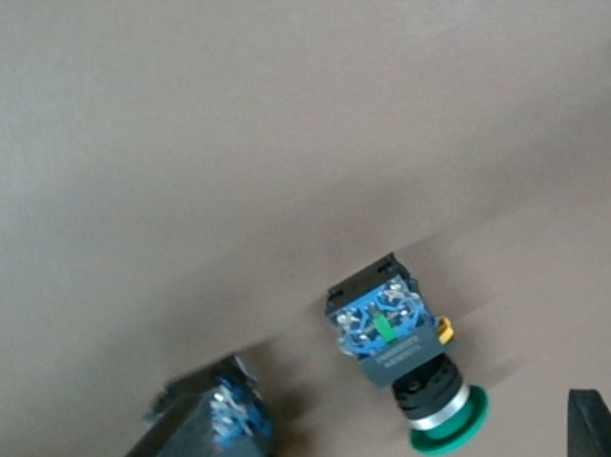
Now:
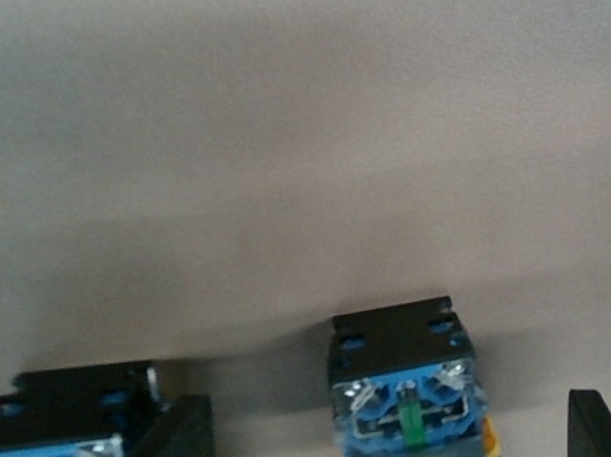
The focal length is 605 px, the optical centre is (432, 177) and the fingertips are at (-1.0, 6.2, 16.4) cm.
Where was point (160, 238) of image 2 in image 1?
[215, 274]
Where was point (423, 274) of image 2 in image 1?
[370, 243]
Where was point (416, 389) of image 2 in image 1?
[376, 305]
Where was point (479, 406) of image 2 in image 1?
[417, 303]
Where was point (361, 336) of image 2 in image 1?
[341, 291]
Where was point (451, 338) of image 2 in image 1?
[390, 269]
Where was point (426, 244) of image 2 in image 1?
[363, 224]
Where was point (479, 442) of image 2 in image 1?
[429, 326]
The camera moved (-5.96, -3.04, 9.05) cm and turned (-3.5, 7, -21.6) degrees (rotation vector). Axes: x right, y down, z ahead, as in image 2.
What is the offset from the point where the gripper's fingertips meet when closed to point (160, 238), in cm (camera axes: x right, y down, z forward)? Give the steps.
In image 1: (215, 274)
Lens distortion: small
Corrected for the turn = (215, 274) rotated by (3.5, -7, 21.6) degrees = (115, 136)
Parallax in y = 136 − 238 = -102 px
Pixels from centre = 136 − 177 = -41 px
Depth = (focal length × move down − pixels from centre × move ahead) ÷ parallax = (605 × (-3.04) − (-41) × 9.05) ÷ (-102) = (-1839.2 − (-371.05)) ÷ (-102) = -1468.15 ÷ (-102) = 14.4 cm
Right of the camera = (x − centre x) × depth ÷ focal length = (160 − 432) × 14.4 ÷ 605 = -6.5 cm
Down from the camera = (y − centre y) × depth ÷ focal length = (238 − 177) × 14.4 ÷ 605 = 1.5 cm
From the fingertips = (right, down, depth) − fingertips = (-6.5, 1.5, 14.4) − (-1.0, 6.2, 16.4) = (-5.5, -4.7, -2.0) cm
Between the fingers? no
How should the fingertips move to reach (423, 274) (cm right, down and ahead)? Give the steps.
In image 1: (370, 243)
Lens distortion: small
Corrected for the turn = (370, 243) rotated by (3.5, -7, 21.6) degrees = (282, 166)
Parallax in x = 282 − 423 = -141 px
Pixels from centre = 282 − 432 = -150 px
Depth = (focal length × move right − pixels from centre × move ahead) ÷ parallax = (605 × (-5.96) − (-150) × 9.05) ÷ (-141) = (-3605.8 − (-1357.5)) ÷ (-141) = -2248.3 ÷ (-141) = 15.9 cm
Right of the camera = (x − centre x) × depth ÷ focal length = (423 − 432) × 15.9 ÷ 605 = -0.2 cm
Down from the camera = (y − centre y) × depth ÷ focal length = (274 − 177) × 15.9 ÷ 605 = 2.5 cm
From the fingertips = (right, down, depth) − fingertips = (-0.2, 2.5, 15.9) − (-1.0, 6.2, 16.4) = (0.8, -3.7, -0.5) cm
Between the fingers? no
